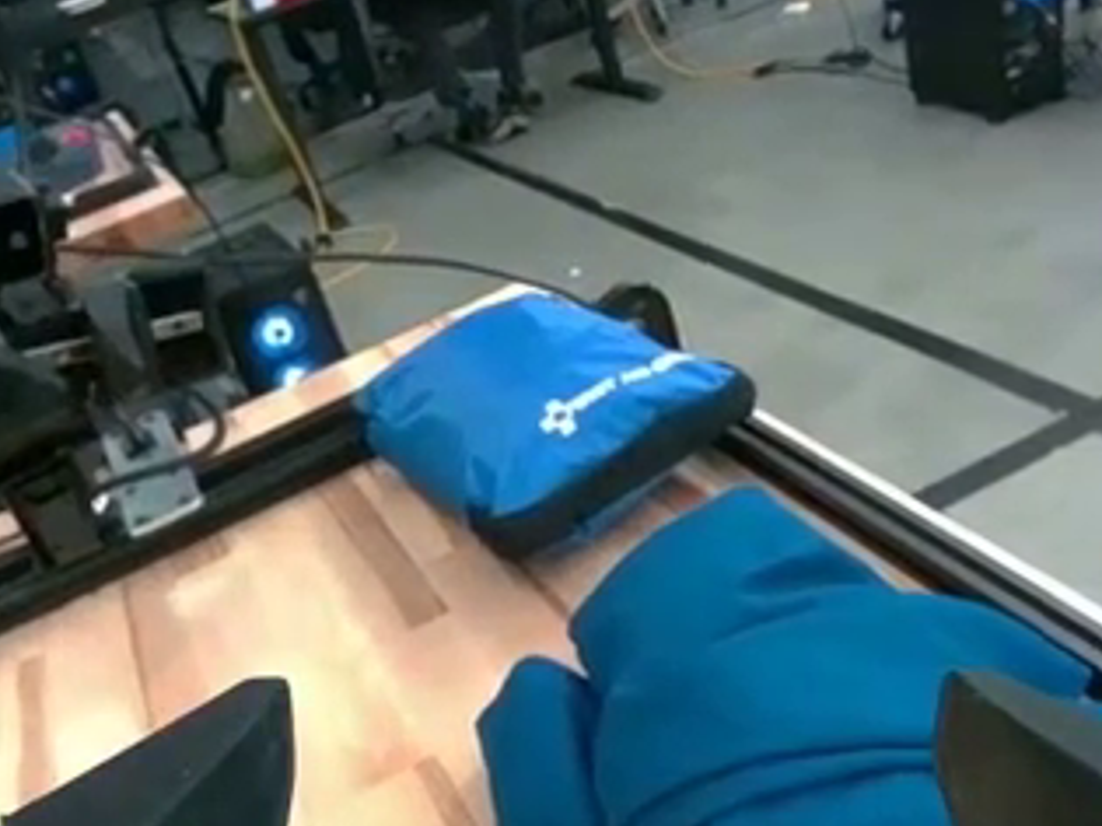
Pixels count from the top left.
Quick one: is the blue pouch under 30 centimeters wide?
Yes.

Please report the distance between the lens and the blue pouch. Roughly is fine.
Approximately 60 centimeters.

